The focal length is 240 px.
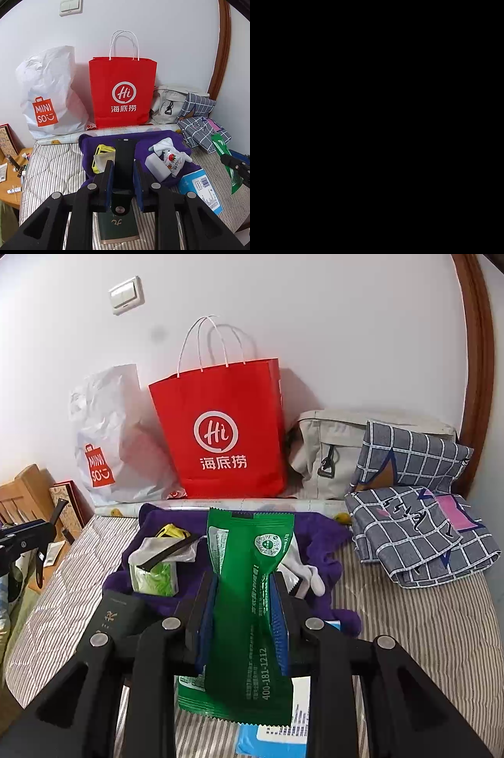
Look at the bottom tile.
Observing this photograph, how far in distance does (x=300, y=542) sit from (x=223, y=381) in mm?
299

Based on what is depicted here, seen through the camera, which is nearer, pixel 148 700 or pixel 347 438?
pixel 148 700

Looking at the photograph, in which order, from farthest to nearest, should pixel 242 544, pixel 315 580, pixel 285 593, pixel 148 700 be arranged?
pixel 315 580
pixel 242 544
pixel 285 593
pixel 148 700

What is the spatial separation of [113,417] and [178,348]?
0.687ft

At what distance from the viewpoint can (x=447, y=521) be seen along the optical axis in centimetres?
31.1

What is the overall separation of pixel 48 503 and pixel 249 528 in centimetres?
104.8

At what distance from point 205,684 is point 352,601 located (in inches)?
10.98

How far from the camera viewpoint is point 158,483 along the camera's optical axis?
513 mm

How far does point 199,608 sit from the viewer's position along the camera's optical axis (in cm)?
8.6

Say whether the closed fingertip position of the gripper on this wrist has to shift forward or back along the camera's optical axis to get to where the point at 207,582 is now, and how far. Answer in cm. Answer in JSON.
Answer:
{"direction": "back", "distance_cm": 2.2}

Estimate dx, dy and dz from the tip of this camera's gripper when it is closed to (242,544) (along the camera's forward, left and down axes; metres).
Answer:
(0.008, 0.002, -0.020)

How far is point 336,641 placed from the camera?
0.218ft

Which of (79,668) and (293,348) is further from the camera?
(293,348)

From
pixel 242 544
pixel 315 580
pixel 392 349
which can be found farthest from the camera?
pixel 392 349

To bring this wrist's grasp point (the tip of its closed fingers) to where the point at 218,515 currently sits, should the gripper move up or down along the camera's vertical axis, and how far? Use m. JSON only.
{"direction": "up", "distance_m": 0.037}

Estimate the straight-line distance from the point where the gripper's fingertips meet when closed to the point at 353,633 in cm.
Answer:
21.6

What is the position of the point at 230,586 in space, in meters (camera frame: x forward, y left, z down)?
(0.117, 0.011, 0.041)

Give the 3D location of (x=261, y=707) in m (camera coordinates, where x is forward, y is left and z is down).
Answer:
(0.075, -0.005, 0.085)

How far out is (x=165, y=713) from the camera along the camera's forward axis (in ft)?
0.128

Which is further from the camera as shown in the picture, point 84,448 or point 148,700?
point 84,448

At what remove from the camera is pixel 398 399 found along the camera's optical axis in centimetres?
42.7

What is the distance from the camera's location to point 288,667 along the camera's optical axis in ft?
0.205

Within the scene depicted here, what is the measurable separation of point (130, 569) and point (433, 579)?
0.473m

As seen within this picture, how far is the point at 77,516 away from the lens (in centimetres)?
76.6

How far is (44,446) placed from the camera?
25.45 inches

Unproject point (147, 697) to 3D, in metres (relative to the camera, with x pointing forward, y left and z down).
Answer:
(0.042, 0.026, 0.048)

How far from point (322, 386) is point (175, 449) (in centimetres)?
33.9
